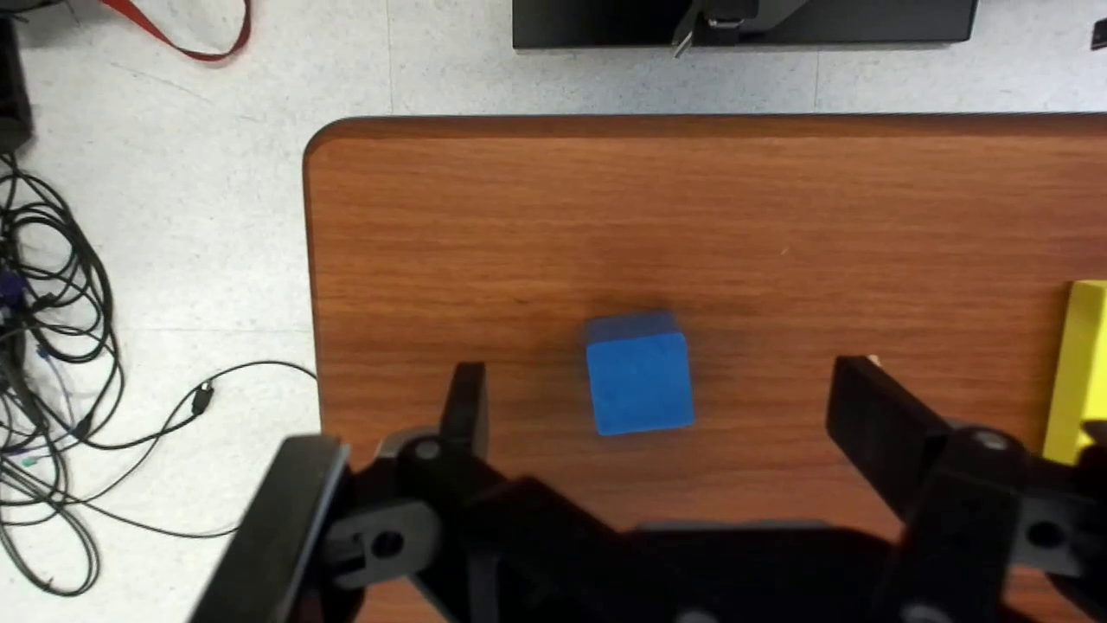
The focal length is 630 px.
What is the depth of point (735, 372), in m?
0.22
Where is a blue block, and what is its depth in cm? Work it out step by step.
Position in the image: (640, 382)
Opposite edges: (589, 378), (687, 367)
Size in the image = √((687 − 589)² + (378 − 367)²) = 99 px
Actual size ≈ 2.6 cm
Distance from the camera = focal length × actual size ÷ size in the image = 630 × 2.6 ÷ 99 = 16.5 cm
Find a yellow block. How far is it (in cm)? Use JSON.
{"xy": [1078, 405], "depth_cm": 20.1}
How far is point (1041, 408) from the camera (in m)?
0.22
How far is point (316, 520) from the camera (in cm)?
9.4
